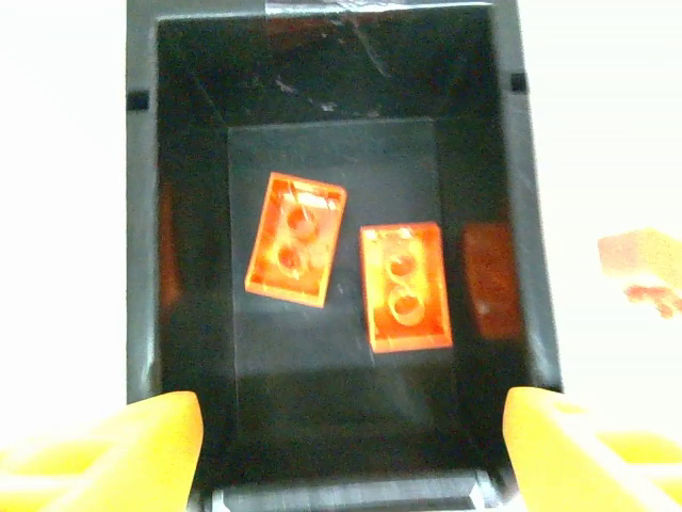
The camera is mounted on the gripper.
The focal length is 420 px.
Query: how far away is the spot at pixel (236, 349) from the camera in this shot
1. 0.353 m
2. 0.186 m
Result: 2.
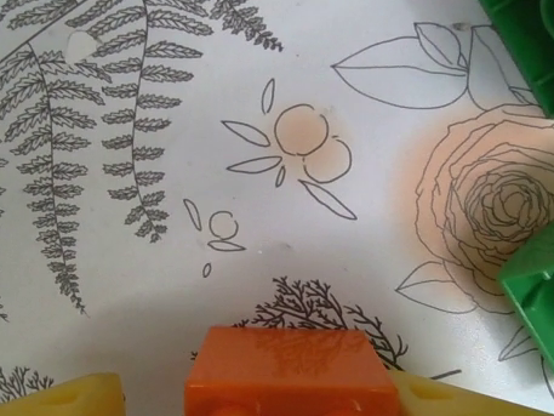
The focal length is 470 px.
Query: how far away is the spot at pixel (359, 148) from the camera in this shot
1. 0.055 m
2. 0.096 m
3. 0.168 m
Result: 2.
